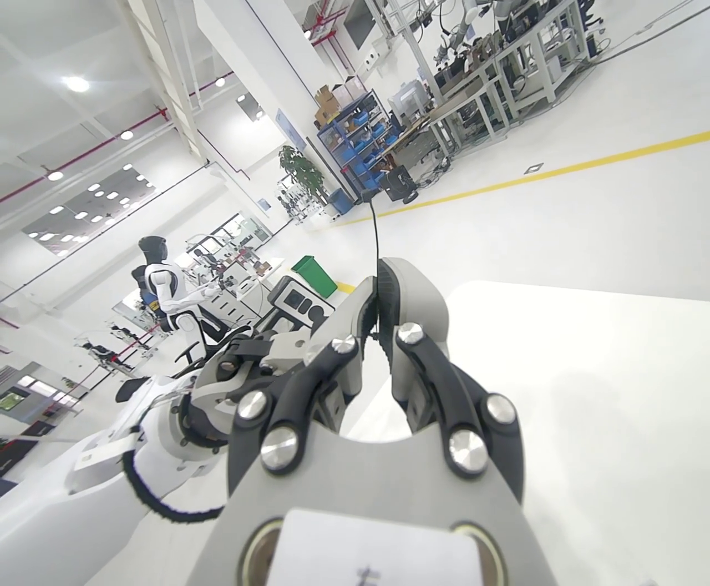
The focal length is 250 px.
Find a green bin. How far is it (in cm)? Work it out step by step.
Position in the image: (315, 274)
Edges: (299, 260), (332, 293)
Span in the image = √((332 - 299)² + (293 - 260)²) = 47 px
True span ≈ 49.0 cm
Distance = focal length × true span / span in the image = 250 × 49.0 / 47 = 260.6 cm
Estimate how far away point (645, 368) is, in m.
0.263
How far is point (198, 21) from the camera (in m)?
4.030
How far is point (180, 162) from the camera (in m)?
6.332
